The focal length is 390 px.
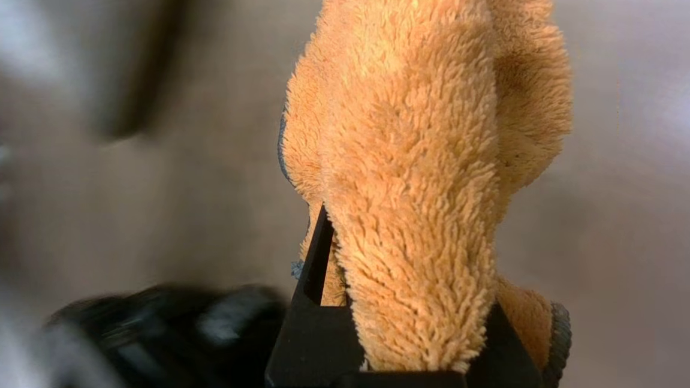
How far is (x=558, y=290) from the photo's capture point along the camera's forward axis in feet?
1.205

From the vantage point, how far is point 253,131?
538mm

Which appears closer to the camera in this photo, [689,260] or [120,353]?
[689,260]

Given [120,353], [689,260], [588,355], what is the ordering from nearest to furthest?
1. [689,260]
2. [588,355]
3. [120,353]

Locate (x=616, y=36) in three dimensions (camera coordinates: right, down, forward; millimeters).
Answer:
(207, -120, 290)

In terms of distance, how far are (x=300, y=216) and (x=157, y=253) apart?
394mm

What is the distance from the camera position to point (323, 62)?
0.340ft

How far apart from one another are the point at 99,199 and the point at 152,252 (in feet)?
0.578

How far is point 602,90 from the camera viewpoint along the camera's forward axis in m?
0.305

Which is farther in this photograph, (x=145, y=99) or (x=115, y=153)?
(x=115, y=153)

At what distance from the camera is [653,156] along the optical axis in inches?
11.74

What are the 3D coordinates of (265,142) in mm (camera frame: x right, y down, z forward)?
(-108, -70, 531)

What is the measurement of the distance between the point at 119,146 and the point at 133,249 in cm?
22.2

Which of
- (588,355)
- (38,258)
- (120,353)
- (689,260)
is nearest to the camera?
(689,260)

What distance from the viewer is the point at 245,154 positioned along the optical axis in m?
0.560

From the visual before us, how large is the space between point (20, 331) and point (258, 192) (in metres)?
1.476

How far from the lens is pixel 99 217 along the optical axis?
2.746 ft

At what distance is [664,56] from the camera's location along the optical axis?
278mm

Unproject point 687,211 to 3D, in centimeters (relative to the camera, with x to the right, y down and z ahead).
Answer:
(26.9, 1.4, 29.4)

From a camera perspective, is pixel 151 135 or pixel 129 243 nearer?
pixel 151 135

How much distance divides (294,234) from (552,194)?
33.4 cm

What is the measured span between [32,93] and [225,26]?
61.6cm

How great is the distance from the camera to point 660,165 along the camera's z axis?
0.973 feet
